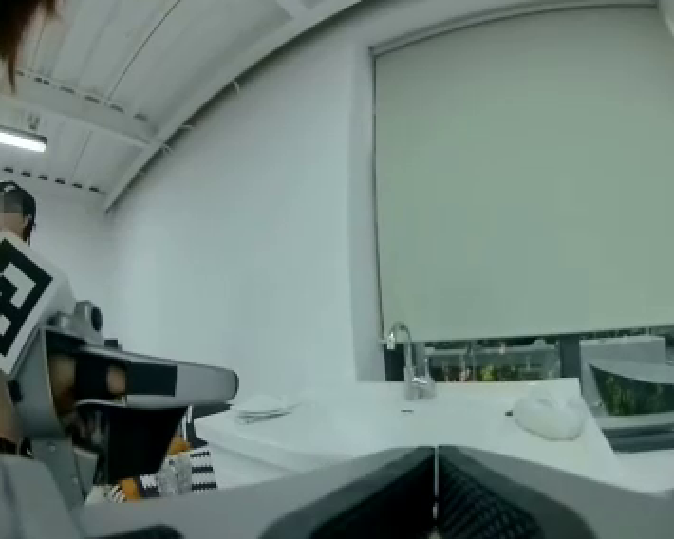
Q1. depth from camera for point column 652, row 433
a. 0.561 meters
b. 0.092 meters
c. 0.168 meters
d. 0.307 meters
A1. a.

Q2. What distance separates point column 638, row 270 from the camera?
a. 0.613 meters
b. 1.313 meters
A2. a.

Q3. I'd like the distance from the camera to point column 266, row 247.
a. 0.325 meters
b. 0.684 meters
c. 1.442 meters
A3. c.

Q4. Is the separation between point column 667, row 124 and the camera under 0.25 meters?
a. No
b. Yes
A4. a.

